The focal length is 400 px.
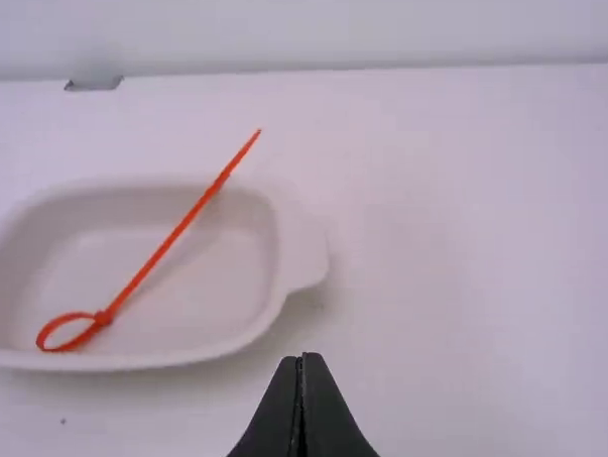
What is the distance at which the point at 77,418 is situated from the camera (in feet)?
0.689

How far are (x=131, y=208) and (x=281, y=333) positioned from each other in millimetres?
151

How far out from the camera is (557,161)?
0.368 metres

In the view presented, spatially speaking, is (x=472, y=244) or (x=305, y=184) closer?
(x=472, y=244)

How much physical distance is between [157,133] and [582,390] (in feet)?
1.330

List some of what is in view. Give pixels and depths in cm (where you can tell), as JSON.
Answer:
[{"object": "looped cable tie", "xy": [143, 268]}, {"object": "white dish", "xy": [299, 249], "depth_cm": 23.7}]

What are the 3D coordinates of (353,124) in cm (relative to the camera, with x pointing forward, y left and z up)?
(41.4, -5.1, 10.8)

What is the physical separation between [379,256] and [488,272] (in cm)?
7.6

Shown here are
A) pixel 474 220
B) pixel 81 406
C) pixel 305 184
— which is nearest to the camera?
pixel 81 406

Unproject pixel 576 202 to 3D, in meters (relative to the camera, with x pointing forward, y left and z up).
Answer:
(0.328, -0.227, 0.022)

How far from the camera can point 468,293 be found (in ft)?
0.871

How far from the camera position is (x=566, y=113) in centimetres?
42.8

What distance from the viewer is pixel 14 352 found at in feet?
0.634

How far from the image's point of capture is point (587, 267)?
28.0 cm

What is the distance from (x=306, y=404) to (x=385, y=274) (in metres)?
0.215

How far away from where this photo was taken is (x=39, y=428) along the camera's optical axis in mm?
207

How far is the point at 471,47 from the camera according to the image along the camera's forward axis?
0.506 metres

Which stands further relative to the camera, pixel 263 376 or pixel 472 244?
pixel 472 244
